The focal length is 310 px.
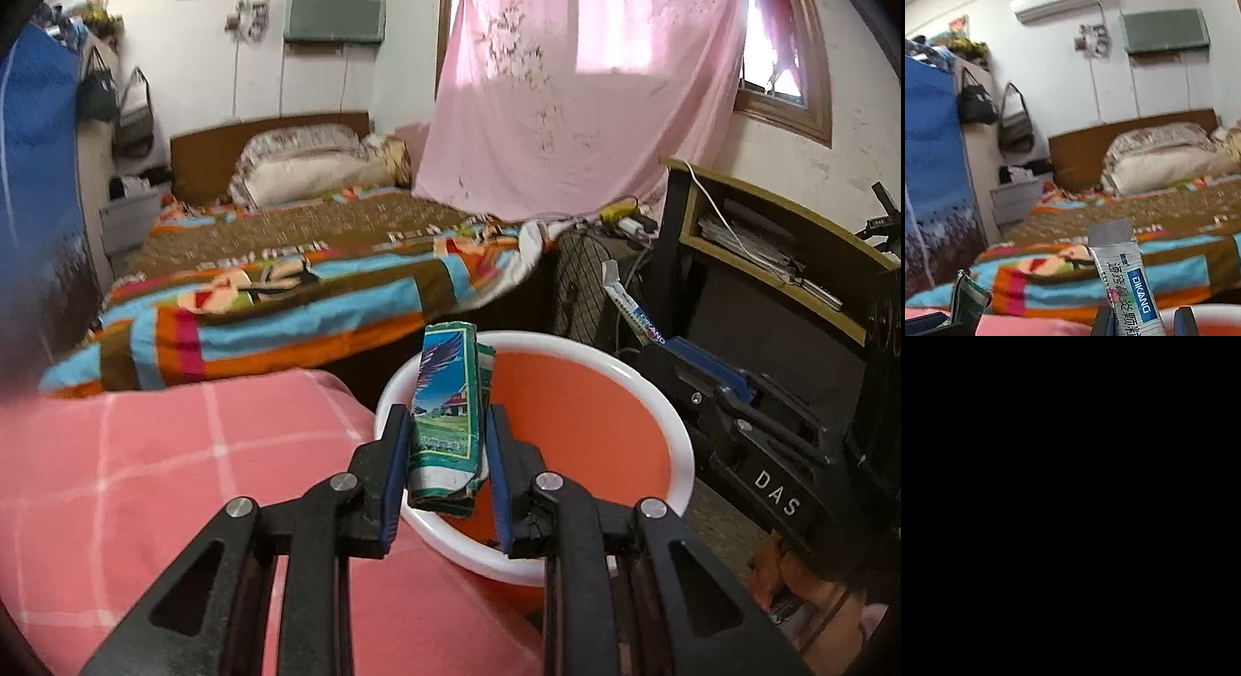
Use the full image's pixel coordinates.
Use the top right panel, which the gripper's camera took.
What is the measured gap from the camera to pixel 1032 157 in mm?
2760

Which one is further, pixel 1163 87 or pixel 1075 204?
pixel 1163 87

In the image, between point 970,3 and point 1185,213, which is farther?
point 970,3

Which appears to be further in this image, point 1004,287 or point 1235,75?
point 1235,75

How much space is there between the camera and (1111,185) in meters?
2.10

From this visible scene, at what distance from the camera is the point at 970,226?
1.83 metres

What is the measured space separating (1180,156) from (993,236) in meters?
1.44

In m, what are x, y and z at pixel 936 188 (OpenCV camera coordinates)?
(-0.755, 0.076, 1.566)

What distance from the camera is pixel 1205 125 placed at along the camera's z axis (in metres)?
2.40

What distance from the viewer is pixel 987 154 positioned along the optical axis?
8.011 ft

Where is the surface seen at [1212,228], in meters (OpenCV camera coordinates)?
(0.415, 0.174, 0.836)

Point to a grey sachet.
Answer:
[1131,296]

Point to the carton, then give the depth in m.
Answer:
(968, 296), 0.154 m

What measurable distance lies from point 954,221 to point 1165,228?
1208 mm

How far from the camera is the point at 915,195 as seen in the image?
4.512ft

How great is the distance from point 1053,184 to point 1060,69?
1.08m

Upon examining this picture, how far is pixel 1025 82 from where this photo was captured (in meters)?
2.76

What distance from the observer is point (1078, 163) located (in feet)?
8.40

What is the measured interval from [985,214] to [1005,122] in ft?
2.96
